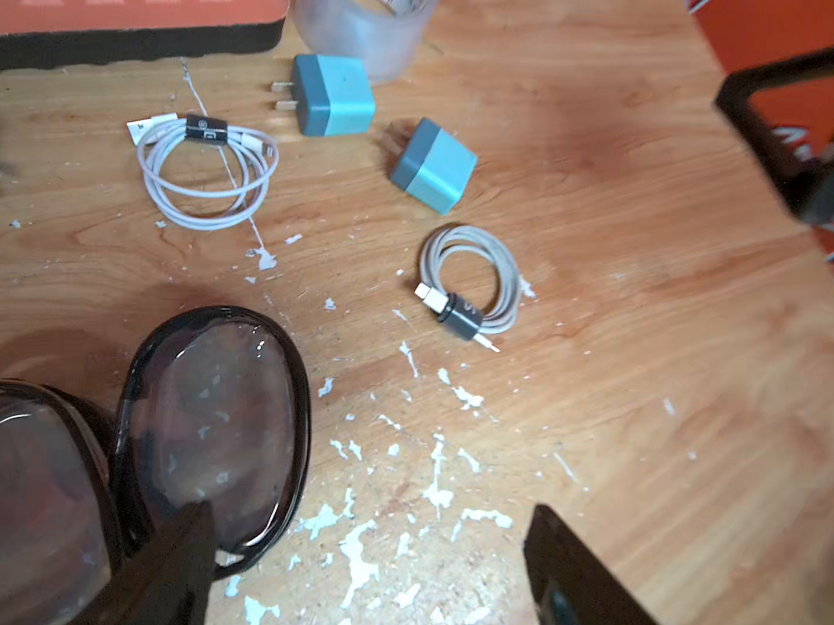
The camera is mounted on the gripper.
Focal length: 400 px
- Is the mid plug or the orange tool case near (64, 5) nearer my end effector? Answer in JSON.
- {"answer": "mid plug"}
